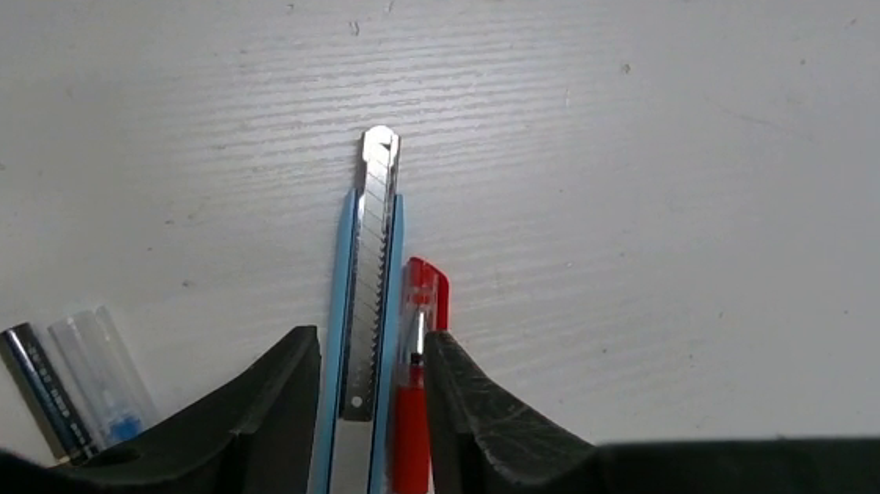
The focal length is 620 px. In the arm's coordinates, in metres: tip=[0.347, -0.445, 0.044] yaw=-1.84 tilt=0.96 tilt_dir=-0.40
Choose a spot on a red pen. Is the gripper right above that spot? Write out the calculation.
Red pen: pixel (425, 308)
Where the gripper would land: (356, 336)
Offset right in the picture ~ 0.019 m
Offset up in the picture ~ 0.008 m
Picture right, in the arm's axes = (cos(yaw), sin(yaw)) = (cos(-1.84), sin(-1.84)) = (-0.266, -0.964)
Picture up, in the arm's axes = (-sin(yaw), cos(yaw)) = (0.964, -0.266)
Move = offset right * picture right + offset up * picture up = 0.019 * (-0.266, -0.964) + 0.008 * (0.964, -0.266) = (0.003, -0.020) m
New position = tip + move = (0.347, -0.445) + (0.003, -0.020) = (0.350, -0.465) m
Distance to move = sqrt(0.003**2 + (-0.020)**2) = 0.02022 m
Lined up (within 0.02 m)? 0.02022 >= 0.02, so no
